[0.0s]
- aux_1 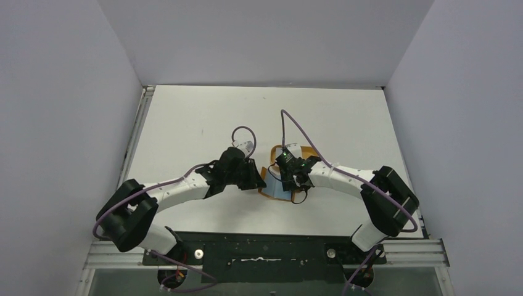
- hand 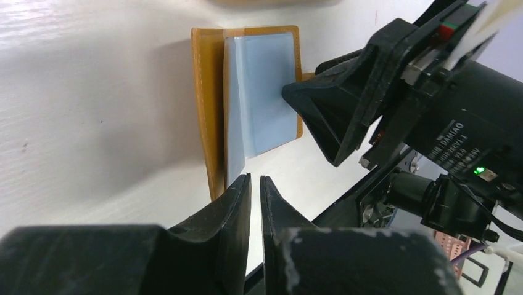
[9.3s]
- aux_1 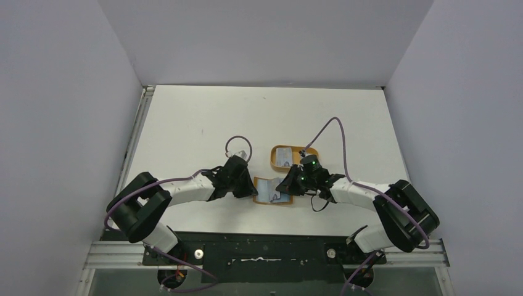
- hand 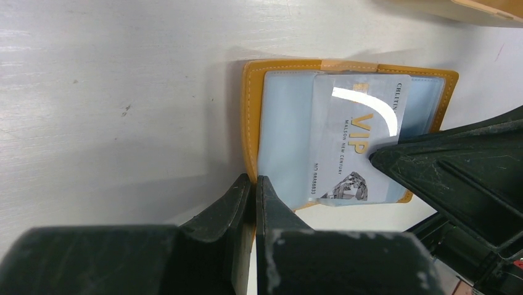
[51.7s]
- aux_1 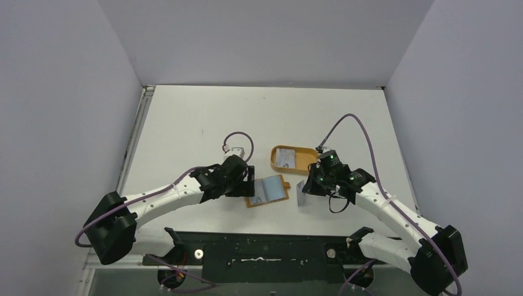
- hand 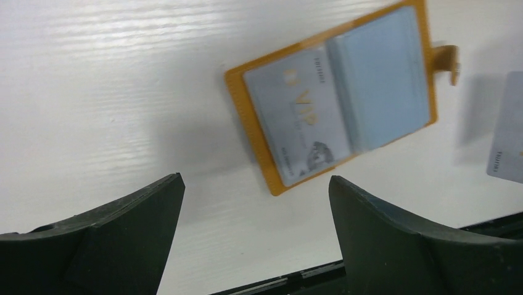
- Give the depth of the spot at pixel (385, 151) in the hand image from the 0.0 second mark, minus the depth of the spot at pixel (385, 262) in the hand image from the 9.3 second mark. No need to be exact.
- 0.13 m
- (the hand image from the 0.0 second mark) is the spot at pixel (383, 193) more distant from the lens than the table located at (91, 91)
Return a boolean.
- true
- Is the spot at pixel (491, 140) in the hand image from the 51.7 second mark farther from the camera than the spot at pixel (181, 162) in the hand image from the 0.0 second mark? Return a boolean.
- true
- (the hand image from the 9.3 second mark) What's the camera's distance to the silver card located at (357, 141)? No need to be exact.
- approximately 0.16 m
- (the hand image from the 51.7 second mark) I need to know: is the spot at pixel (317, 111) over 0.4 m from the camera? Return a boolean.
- false
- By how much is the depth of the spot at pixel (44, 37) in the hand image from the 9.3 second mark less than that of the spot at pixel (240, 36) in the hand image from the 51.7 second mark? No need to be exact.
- 0.09 m
